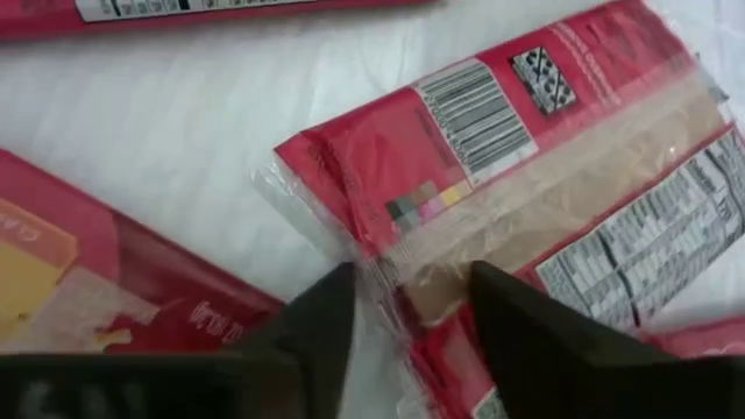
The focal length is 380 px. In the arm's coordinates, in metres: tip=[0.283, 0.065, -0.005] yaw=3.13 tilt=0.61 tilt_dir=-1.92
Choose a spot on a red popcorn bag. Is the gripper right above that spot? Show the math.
Red popcorn bag: at (32, 19)
Going straight down, the gripper lands at: (410, 275)
Offset right in the picture ≈ -0.101 m
Offset up in the picture ≈ 0.062 m
Picture right, in the arm's axes = (cos(yaw), sin(yaw)) = (cos(3.13), sin(3.13)) = (-1.000, 0.012)
Picture up, in the arm's axes = (-sin(yaw), cos(yaw)) = (-0.012, -1.000)
Move = offset right × picture right + offset up × picture up = -0.101 × (-1.000, 0.012) + 0.062 × (-0.012, -1.000) = (0.100, -0.063) m
Target = tip + move = (0.283, 0.065) + (0.100, -0.063) = (0.383, 0.002) m
Length of the move = √(0.100² + (-0.063)²) = 0.118 m
Lined up (within 0.02 m)? 0.118 ≥ 0.02, so no
